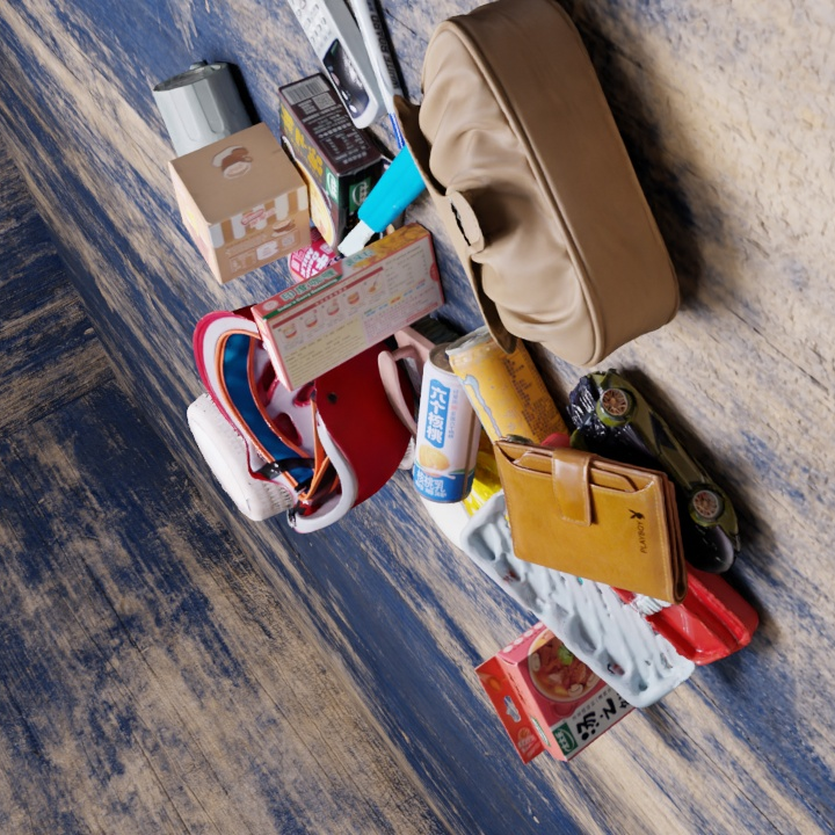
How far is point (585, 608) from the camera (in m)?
0.765
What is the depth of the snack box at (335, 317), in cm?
86.6
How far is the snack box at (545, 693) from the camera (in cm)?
97.3
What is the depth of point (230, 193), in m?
0.892
